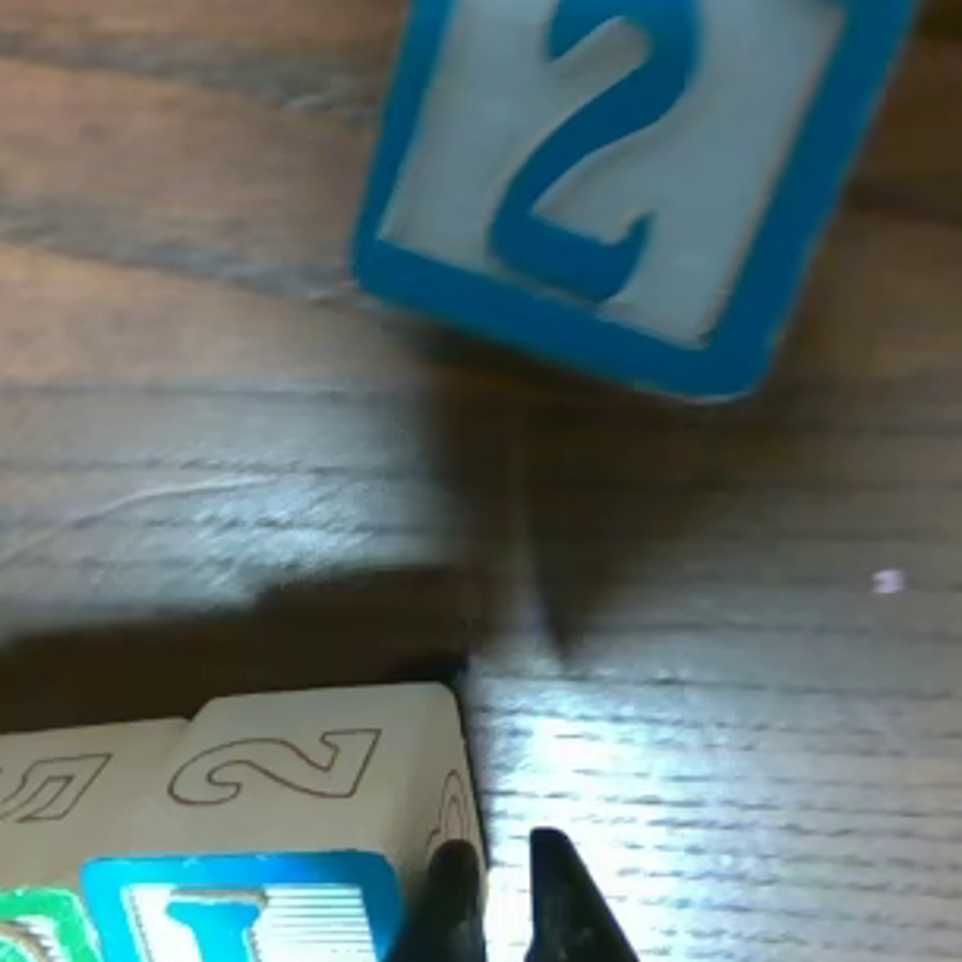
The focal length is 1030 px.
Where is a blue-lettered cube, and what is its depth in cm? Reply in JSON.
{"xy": [626, 124], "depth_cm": 6.6}
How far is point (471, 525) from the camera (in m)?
0.108
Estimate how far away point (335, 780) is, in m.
0.098
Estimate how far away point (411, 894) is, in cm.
9.0
